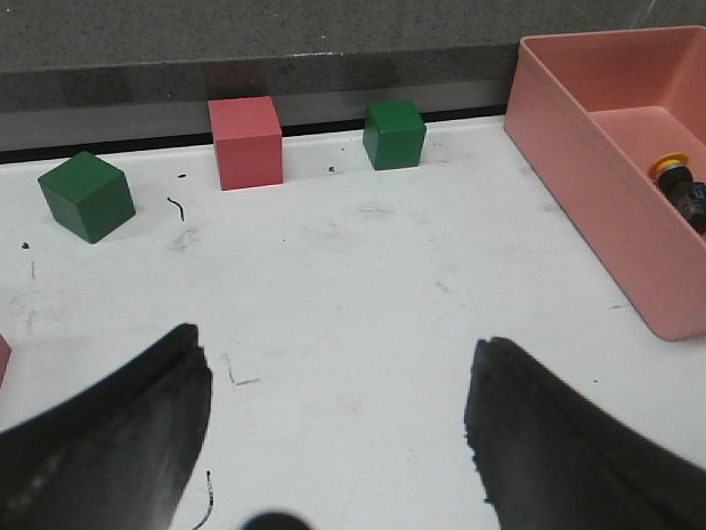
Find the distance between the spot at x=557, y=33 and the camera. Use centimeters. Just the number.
59.1

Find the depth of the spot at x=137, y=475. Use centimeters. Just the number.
8.5

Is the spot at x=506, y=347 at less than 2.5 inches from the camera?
nope

